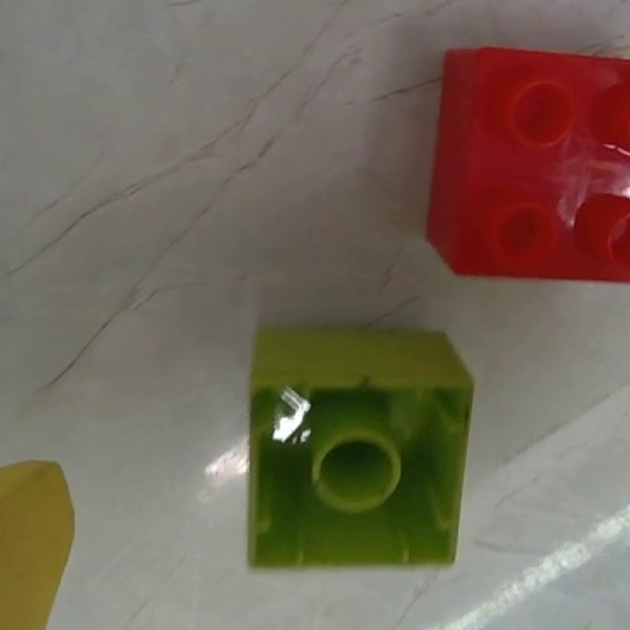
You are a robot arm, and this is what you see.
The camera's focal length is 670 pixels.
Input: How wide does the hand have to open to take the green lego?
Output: 3.1 cm
